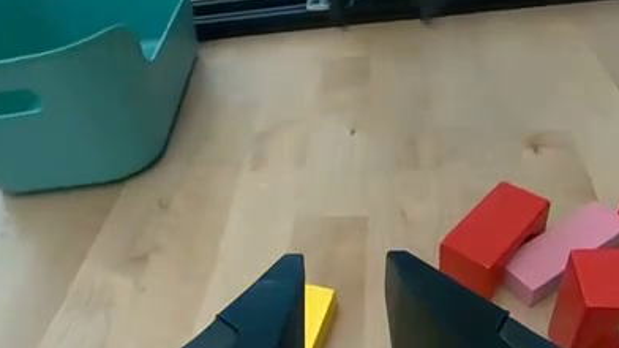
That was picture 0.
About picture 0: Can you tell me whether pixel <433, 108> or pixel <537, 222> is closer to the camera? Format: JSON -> {"result": "pixel <537, 222>"}
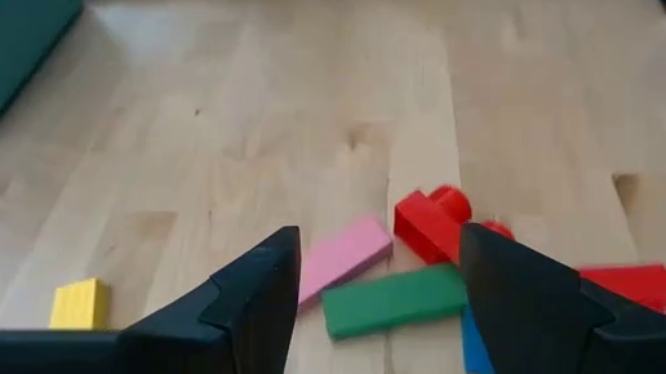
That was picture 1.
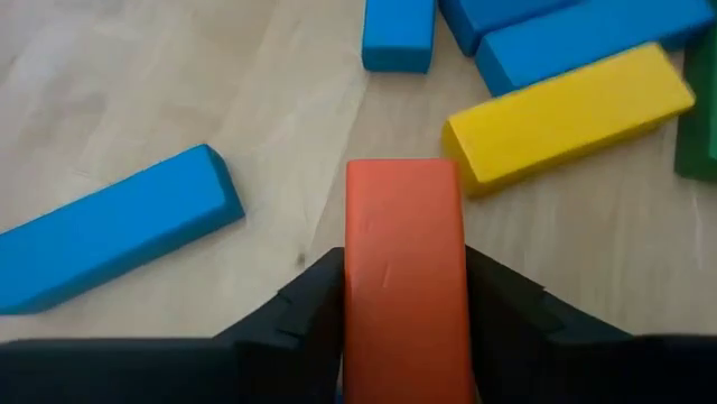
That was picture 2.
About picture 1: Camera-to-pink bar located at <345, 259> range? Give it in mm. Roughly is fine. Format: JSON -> {"result_mm": 235}
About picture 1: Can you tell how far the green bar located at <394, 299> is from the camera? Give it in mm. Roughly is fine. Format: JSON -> {"result_mm": 217}
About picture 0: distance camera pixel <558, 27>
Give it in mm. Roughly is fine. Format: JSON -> {"result_mm": 478}
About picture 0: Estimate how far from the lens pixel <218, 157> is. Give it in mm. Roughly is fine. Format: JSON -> {"result_mm": 405}
